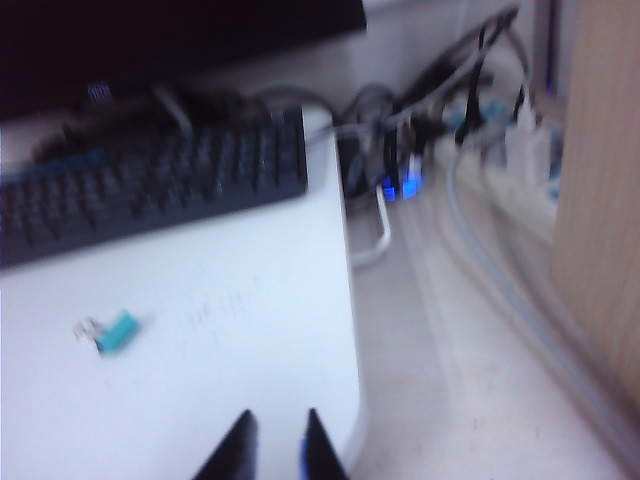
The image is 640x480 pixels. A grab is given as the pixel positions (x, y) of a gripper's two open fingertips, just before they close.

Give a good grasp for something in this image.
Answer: [[100, 326], [144, 347]]

